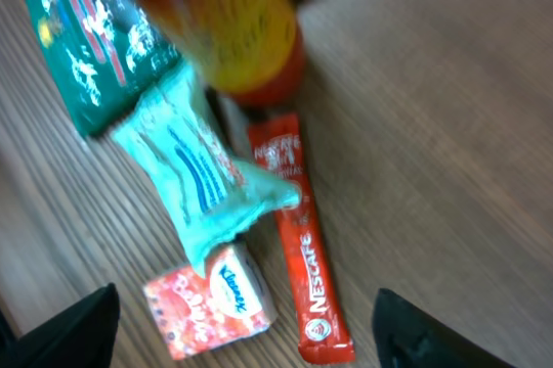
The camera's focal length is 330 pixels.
<question>Shift needed to aim at the bottle @ [239, 37], excluding any forward motion?</question>
<answer>That's 3 mm to the left and 69 mm up.</answer>
<question>How far forward is the bottle @ [239, 37], measured from the fingertips along where the gripper points?</question>
<answer>81 mm ahead.</answer>
